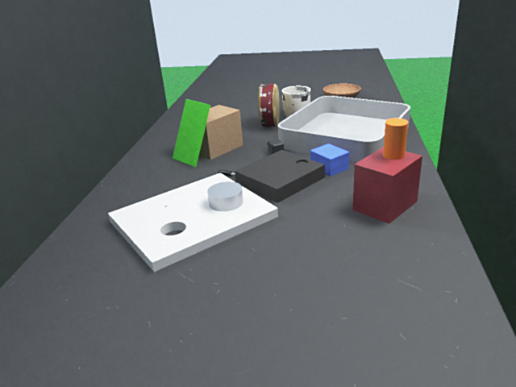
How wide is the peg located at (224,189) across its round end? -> 2 in.
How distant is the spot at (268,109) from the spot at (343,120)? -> 6 in.
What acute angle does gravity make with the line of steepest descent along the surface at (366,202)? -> 0°.
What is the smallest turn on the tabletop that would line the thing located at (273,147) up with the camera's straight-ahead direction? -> 17°.
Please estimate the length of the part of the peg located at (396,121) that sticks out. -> 2 in.
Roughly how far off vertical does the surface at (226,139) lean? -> 0°.
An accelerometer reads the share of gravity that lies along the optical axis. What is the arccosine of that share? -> 62°.
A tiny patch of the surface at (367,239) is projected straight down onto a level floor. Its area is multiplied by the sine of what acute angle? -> 90°.
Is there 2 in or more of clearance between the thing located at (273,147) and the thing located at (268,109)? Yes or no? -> Yes.
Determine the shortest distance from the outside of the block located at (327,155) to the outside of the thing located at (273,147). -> 3 in.
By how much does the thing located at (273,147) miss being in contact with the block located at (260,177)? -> 1 in.
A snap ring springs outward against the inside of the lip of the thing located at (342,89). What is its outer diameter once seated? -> 3 in.
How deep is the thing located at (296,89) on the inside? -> 2 in.
